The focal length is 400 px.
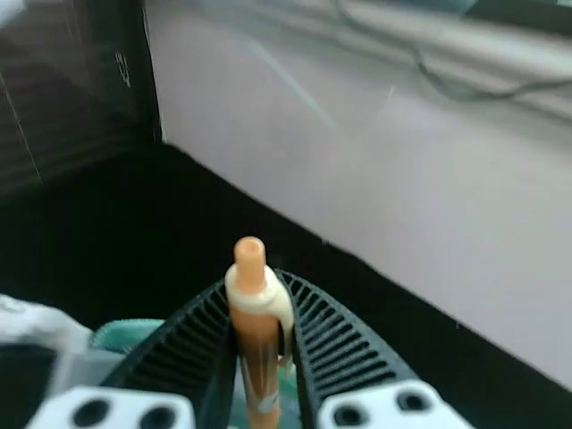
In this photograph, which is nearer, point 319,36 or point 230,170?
point 319,36

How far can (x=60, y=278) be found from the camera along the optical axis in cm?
45.5

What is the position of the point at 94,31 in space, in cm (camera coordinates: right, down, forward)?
(-29.7, -26.9, 59.4)

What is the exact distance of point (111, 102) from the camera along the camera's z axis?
0.67m

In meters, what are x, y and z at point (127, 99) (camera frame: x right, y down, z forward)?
(-0.285, -0.194, 0.681)

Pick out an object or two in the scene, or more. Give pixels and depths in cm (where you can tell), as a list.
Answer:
- pouch (125, 332)
- orange pen (251, 294): 9.9 cm

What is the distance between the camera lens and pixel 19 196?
1.856 feet

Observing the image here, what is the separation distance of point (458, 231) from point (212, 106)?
40.3 centimetres

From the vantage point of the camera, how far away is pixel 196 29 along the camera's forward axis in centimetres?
57.8

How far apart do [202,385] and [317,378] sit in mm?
25

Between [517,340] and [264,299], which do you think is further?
[517,340]

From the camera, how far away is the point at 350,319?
104 mm

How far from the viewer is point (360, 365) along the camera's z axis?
3.47 inches

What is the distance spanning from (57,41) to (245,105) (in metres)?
0.28

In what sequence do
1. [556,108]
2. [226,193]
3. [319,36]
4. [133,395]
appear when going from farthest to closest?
[226,193]
[319,36]
[556,108]
[133,395]

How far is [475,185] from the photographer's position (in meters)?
0.41

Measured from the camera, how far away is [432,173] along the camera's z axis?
1.407 ft

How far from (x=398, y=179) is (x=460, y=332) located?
0.607ft
